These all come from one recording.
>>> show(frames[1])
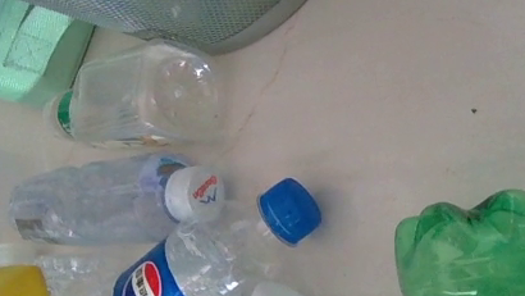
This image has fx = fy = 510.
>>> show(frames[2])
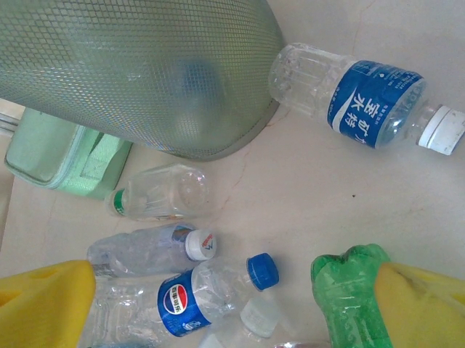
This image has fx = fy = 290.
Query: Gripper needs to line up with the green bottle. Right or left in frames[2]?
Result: right
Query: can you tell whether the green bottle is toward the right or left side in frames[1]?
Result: right
